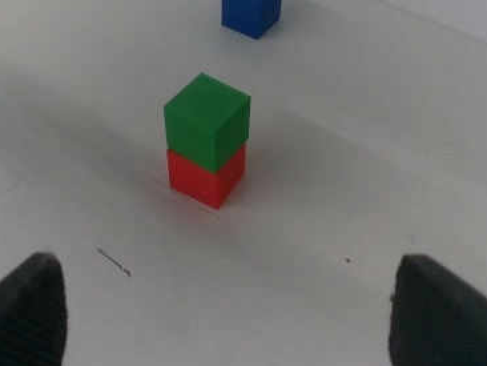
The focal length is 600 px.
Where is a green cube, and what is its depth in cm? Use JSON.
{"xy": [208, 111], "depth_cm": 46.5}
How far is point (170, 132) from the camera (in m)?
0.48
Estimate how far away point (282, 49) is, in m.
0.67
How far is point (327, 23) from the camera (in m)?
0.70
